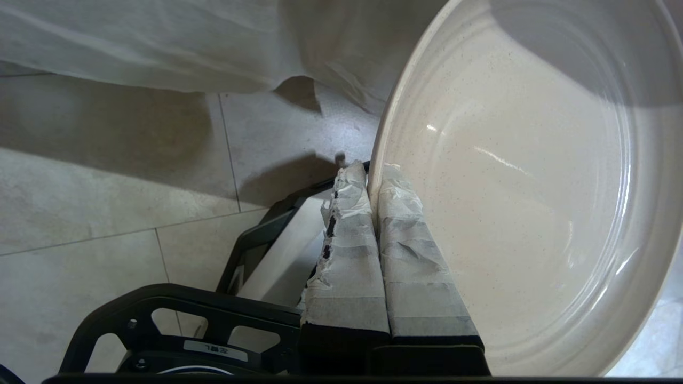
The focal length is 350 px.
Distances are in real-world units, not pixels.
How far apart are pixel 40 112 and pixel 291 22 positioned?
21.62 inches

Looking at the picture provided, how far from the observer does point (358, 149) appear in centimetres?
85.9

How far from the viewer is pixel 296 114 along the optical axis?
79.7 cm

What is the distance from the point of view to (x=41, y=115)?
621mm

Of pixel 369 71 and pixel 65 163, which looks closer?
pixel 369 71

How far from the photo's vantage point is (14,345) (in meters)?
0.660

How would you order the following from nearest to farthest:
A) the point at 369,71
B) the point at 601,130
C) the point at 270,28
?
the point at 601,130 → the point at 270,28 → the point at 369,71

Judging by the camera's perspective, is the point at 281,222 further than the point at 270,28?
Yes

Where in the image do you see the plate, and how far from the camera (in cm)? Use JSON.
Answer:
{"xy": [533, 187], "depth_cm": 18.6}

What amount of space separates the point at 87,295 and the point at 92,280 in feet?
0.105

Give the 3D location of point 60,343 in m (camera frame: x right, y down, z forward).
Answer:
(-0.587, 0.308, 0.686)

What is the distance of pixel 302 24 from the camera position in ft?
1.314

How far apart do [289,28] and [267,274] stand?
1.240 feet

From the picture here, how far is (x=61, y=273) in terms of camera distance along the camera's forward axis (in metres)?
0.673

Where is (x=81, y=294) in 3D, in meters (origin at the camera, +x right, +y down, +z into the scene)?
(-0.547, 0.209, 0.692)

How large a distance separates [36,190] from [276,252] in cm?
48.2

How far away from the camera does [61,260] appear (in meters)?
0.669

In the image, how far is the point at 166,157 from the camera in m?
0.715
